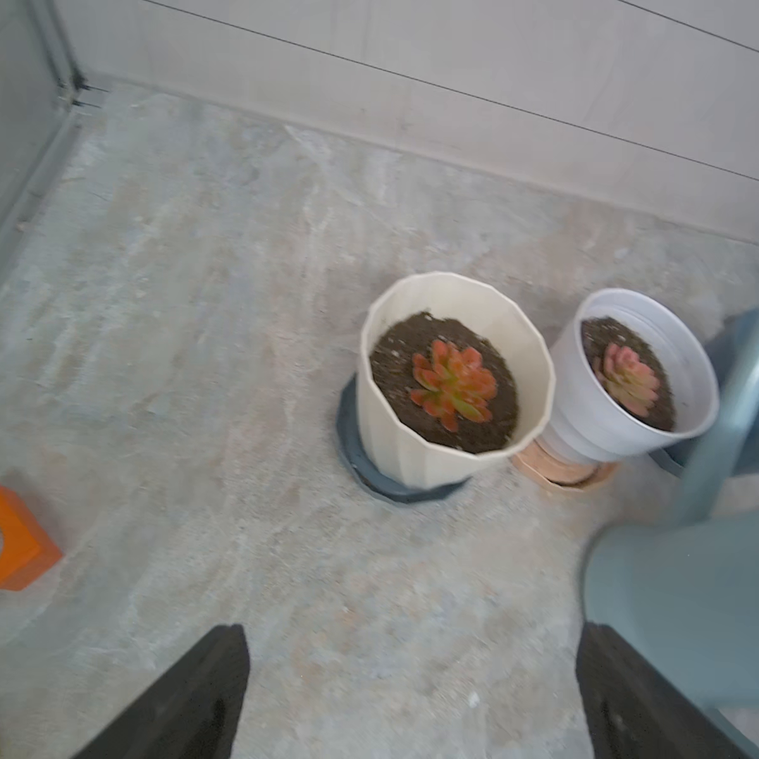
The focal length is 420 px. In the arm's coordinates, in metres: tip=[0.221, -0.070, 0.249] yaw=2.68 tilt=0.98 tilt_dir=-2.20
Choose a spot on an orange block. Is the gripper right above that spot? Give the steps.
Orange block: pixel (9, 530)
Where the gripper would land: (330, 638)
Gap right in the picture ≈ -0.206 m
Gap up in the picture ≈ 0.056 m
Picture right, in the arm's axes = (cos(yaw), sin(yaw)) = (cos(2.68), sin(2.68)) = (-0.895, 0.445)
Picture up, in the arm's axes = (-sin(yaw), cos(yaw)) = (-0.445, -0.895)
Move = gap right * picture right + gap up * picture up = -0.206 * (-0.895, 0.445) + 0.056 * (-0.445, -0.895) = (0.159, -0.142) m
New position = tip + move = (0.221, -0.070) + (0.159, -0.142) = (0.380, -0.212) m
Length of the move = sqrt(0.159^2 + (-0.142)^2) = 0.213 m
Lined up (within 0.02 m)? 0.213 >= 0.02, so no
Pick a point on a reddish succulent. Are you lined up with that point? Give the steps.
Reddish succulent: pixel (452, 384)
Where the gripper would land: (330, 638)
Gap right in the picture ≈ 0.066 m
Gap up in the picture ≈ 0.151 m
Picture right, in the arm's axes = (cos(yaw), sin(yaw)) = (cos(2.68), sin(2.68)) = (-0.895, 0.445)
Picture up, in the arm's axes = (-sin(yaw), cos(yaw)) = (-0.445, -0.895)
Move = gap right * picture right + gap up * picture up = 0.066 * (-0.895, 0.445) + 0.151 * (-0.445, -0.895) = (-0.126, -0.106) m
New position = tip + move = (0.221, -0.070) + (-0.126, -0.106) = (0.095, -0.176) m
Length of the move = sqrt((-0.126)^2 + (-0.106)^2) = 0.165 m
Lined up (within 0.02 m)? 0.165 >= 0.02, so no
